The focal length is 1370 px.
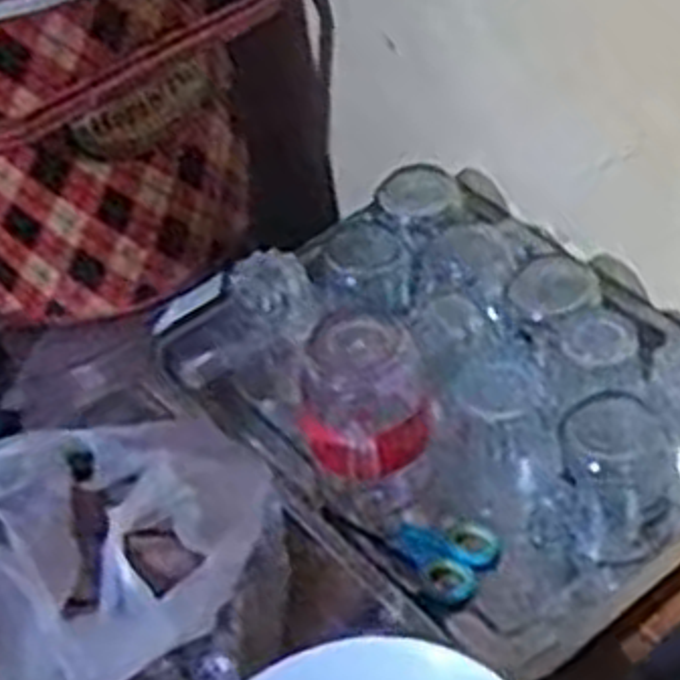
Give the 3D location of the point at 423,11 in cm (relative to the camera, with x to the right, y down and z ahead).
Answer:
(6.5, -25.5, 105.5)

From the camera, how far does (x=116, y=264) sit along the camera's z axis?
3.619 ft

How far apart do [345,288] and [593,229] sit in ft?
0.588

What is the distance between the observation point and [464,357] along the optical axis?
863 mm

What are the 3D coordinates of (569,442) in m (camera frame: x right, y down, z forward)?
(0.139, 0.062, 0.826)

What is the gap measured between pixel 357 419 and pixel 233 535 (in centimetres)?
14.8

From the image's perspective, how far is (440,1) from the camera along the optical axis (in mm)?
1052

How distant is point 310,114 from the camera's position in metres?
1.114

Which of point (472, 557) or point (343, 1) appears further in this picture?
point (343, 1)

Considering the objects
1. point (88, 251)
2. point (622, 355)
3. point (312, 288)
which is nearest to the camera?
point (622, 355)

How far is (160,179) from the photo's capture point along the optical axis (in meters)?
1.076

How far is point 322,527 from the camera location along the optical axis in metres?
0.884

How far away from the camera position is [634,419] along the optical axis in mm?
821

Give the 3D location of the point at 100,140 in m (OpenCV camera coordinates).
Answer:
(-0.177, -0.148, 1.023)

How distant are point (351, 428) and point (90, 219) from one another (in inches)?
13.69

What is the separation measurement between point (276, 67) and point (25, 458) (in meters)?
0.393

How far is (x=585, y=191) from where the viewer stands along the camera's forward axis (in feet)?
3.067

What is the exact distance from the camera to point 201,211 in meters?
1.114

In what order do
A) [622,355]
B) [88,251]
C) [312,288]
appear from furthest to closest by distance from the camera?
[88,251] → [312,288] → [622,355]

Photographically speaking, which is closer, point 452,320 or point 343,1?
point 452,320

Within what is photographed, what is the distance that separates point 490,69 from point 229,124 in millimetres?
212

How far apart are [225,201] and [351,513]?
0.340 m
